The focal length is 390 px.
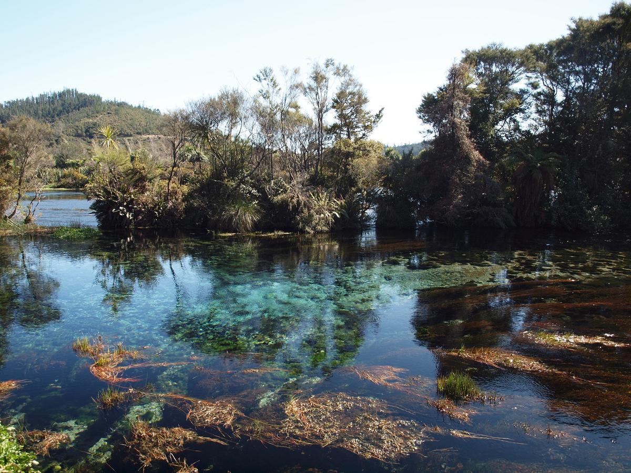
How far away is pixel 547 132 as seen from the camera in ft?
86.5

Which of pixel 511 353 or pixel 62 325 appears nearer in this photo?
pixel 511 353

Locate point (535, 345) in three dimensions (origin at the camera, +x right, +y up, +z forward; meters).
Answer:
(4.68, -2.33, 8.32)

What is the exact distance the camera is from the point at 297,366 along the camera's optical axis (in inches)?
305

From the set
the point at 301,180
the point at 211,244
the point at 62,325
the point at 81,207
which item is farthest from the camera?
the point at 81,207

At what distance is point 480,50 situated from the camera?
105 ft

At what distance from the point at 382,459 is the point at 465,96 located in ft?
79.7

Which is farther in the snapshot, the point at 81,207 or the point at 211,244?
the point at 81,207

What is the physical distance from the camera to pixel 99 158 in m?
25.1

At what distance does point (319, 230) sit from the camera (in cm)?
2548

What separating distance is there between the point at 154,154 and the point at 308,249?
20.6 meters

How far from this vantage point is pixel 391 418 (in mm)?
5914

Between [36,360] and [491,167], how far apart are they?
26.1 metres

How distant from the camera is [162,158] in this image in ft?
108

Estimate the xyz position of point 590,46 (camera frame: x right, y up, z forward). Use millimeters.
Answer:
(17315, 11957, 24547)

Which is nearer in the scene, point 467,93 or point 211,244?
point 211,244

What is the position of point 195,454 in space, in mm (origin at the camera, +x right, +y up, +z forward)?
(-1607, -2922, 5219)

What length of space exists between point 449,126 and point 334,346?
2028 cm

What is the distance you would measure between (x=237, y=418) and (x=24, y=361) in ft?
17.0

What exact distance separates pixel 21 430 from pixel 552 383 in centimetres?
837

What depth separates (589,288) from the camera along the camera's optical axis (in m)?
12.4

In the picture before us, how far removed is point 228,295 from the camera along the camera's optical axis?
12633 mm

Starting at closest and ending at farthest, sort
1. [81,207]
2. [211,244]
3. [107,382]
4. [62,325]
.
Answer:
1. [107,382]
2. [62,325]
3. [211,244]
4. [81,207]
